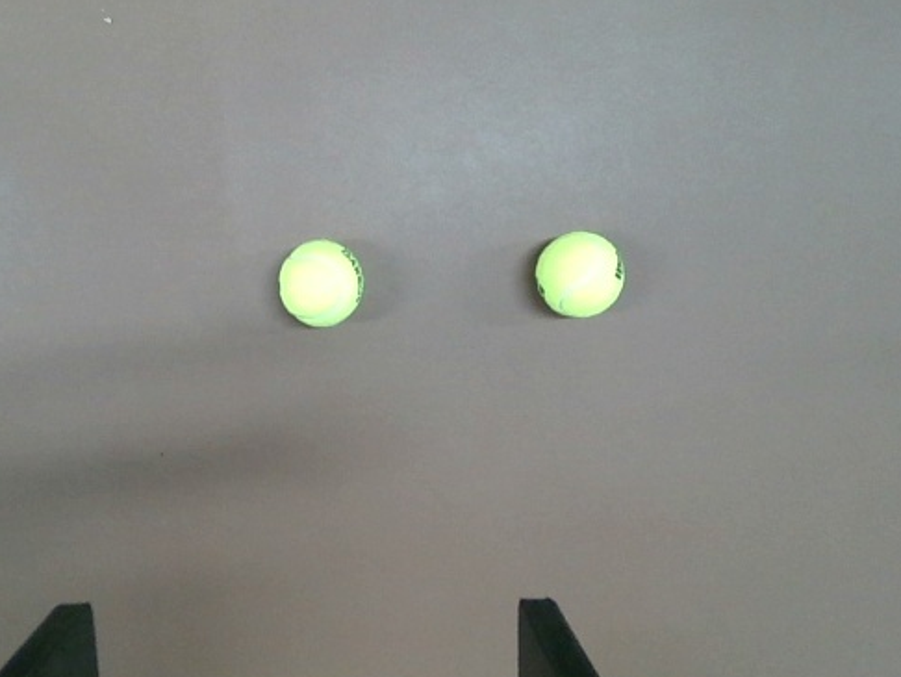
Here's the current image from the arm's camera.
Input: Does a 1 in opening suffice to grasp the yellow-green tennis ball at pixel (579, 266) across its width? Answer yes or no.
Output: no
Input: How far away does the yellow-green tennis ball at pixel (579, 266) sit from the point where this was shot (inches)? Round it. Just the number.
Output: 22
